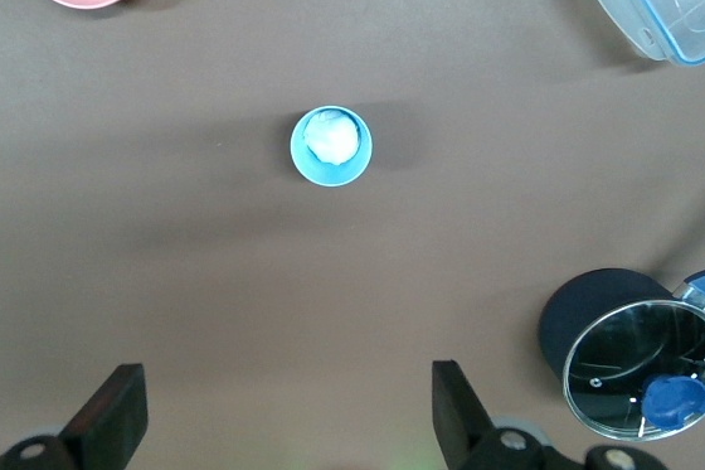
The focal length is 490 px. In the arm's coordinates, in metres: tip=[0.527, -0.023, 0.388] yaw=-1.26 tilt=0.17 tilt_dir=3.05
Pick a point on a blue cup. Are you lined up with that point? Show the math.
Blue cup: pixel (326, 175)
Where the gripper would land: (332, 153)
Offset right in the image ≈ -0.006 m
Offset up in the image ≈ -0.022 m
Image right, in the arm's axes = (cos(yaw), sin(yaw)) = (cos(-1.26), sin(-1.26)) = (0.306, -0.952)
Image up, in the arm's axes = (-sin(yaw), cos(yaw)) = (0.952, 0.306)
Move = offset right · image right + offset up · image up = -0.006 · (0.306, -0.952) + (-0.022) · (0.952, 0.306) = (-0.023, -0.001) m
Target = tip + move = (0.527, -0.023) + (-0.023, -0.001) = (0.504, -0.024) m
Length of the move = √((-0.023)² + (-0.001)²) = 0.023 m
Lined up (within 0.02 m)? 0.023 ≥ 0.02, so no
